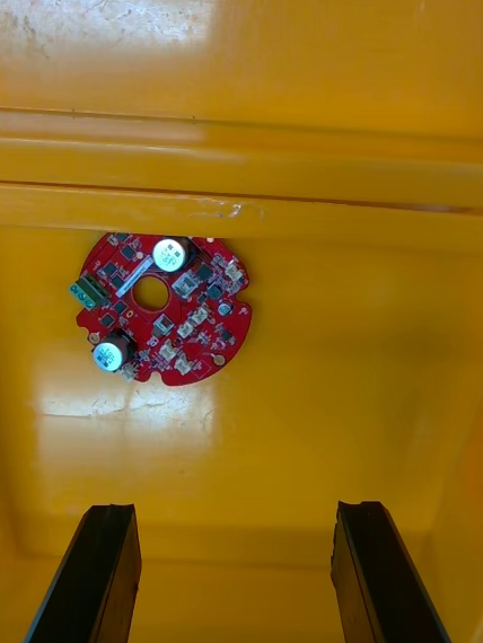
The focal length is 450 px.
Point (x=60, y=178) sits 15.0cm from the camera.
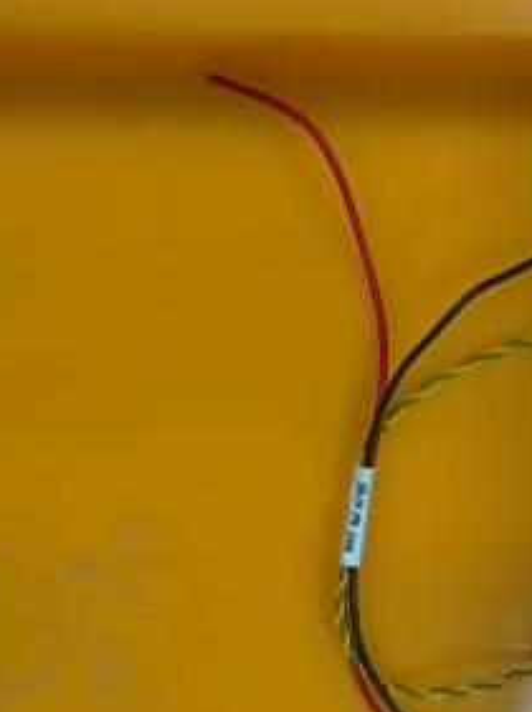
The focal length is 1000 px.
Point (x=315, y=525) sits 23.4cm from the camera.
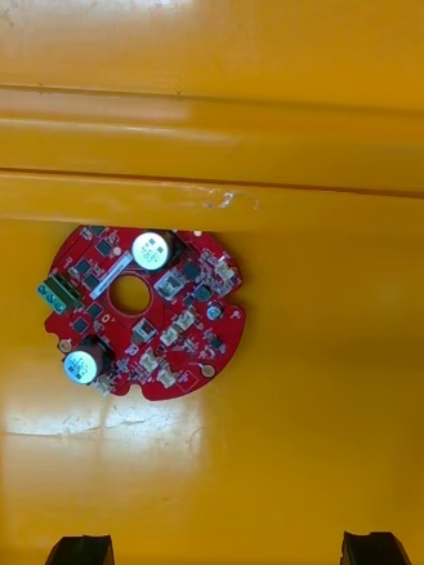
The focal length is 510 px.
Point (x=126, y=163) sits 15.4cm from the camera.
